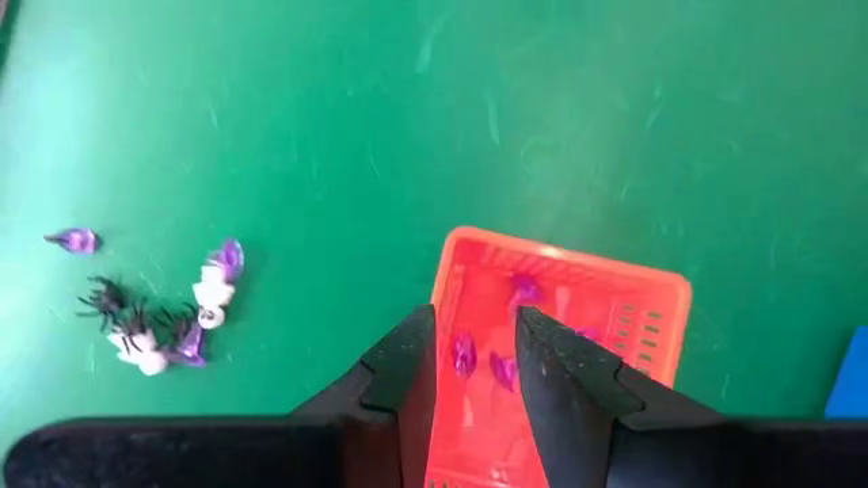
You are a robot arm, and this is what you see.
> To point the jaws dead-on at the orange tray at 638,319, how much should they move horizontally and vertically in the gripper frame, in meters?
0.093 m right, 0.057 m down
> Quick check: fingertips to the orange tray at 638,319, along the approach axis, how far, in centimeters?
10.4 cm
